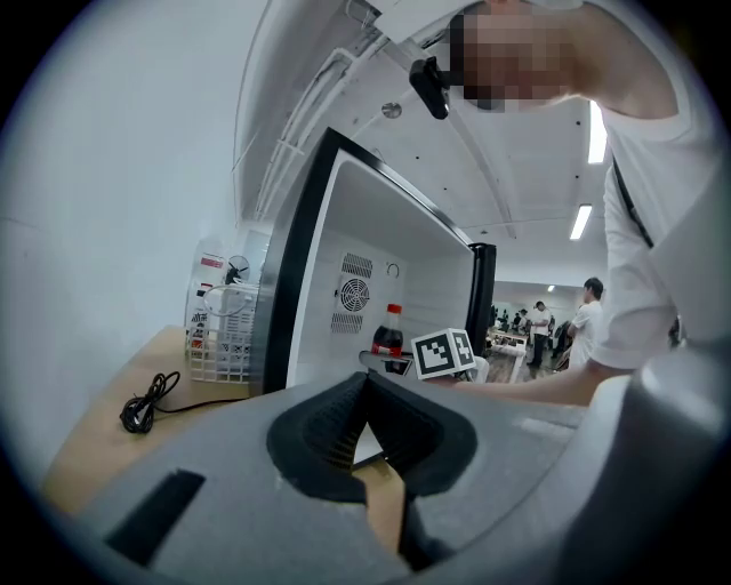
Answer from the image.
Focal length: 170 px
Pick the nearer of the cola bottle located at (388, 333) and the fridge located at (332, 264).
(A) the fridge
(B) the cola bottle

(B) the cola bottle

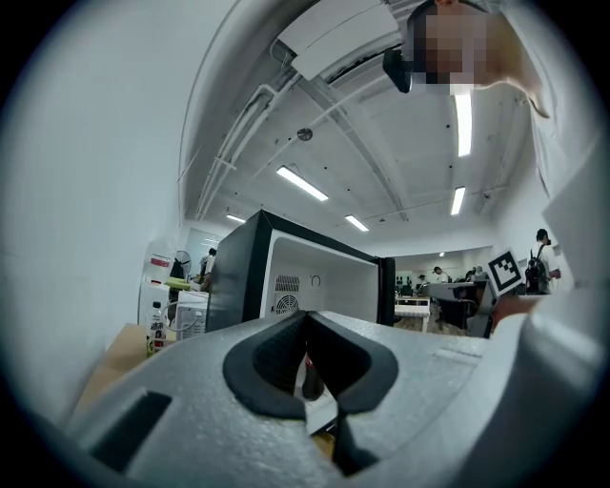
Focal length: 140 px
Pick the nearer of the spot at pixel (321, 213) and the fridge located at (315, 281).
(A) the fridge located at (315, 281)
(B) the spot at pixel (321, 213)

(A) the fridge located at (315, 281)

